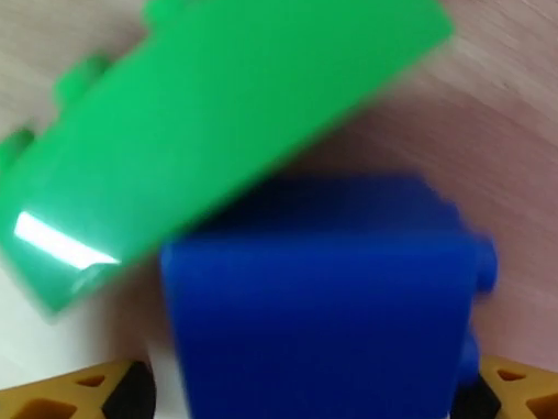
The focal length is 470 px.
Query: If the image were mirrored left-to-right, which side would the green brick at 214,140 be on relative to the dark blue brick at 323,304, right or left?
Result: right
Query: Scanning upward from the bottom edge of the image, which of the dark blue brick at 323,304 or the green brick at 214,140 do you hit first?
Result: the dark blue brick
